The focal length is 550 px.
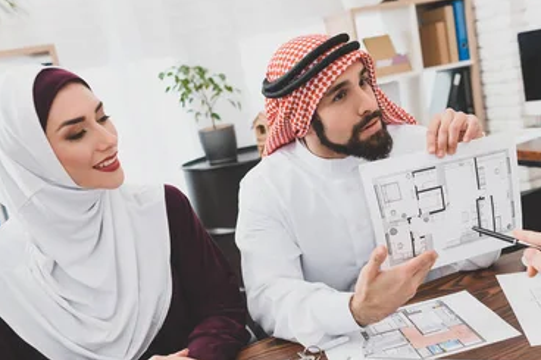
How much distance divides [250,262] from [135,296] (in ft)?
0.99

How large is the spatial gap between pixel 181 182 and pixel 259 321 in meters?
2.14

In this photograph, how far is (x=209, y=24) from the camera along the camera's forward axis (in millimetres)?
3460

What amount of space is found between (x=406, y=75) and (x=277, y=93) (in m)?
2.05

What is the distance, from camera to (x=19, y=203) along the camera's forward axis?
1.47 m

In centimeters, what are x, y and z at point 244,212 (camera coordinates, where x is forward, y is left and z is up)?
(163, 7, -9)

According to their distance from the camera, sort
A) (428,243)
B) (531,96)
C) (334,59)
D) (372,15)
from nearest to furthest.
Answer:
(428,243)
(334,59)
(531,96)
(372,15)

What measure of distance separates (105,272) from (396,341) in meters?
0.77

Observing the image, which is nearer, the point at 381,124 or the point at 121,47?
the point at 381,124

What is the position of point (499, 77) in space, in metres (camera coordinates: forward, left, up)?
(3.52, -1.50, 0.68)

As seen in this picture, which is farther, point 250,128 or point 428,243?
point 250,128

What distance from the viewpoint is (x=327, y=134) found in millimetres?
1680

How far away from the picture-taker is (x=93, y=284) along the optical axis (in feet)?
4.70

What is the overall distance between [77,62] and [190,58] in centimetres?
62

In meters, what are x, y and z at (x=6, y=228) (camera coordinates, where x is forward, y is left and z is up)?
(1.51, 0.67, -0.13)

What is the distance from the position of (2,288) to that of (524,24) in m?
3.21

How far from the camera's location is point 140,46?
3.36 m

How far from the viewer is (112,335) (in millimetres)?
1414

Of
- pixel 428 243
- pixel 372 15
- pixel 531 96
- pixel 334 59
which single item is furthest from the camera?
pixel 372 15

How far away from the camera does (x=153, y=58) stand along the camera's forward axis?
3.38 m

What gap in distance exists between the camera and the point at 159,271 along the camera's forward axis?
59.9 inches

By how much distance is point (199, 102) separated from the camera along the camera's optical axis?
342 cm

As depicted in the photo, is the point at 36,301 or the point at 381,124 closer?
the point at 36,301
